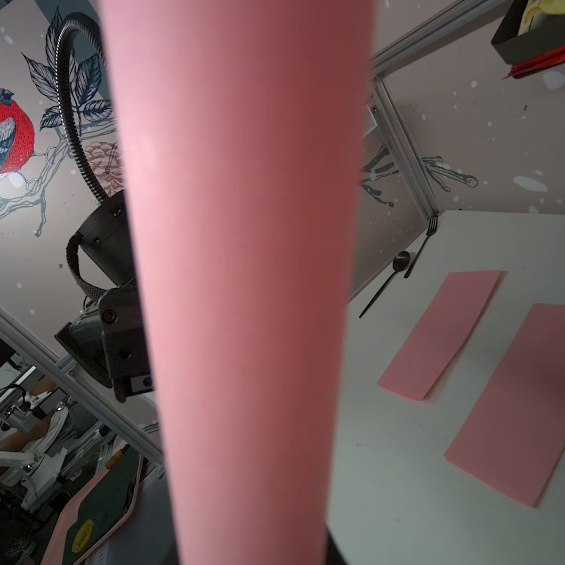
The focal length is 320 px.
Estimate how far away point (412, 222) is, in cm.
96.3
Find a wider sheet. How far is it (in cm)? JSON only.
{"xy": [536, 400], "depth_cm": 43.6}
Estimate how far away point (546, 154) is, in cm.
62.1
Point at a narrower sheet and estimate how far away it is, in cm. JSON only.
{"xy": [439, 332], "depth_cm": 61.3}
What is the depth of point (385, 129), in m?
0.863
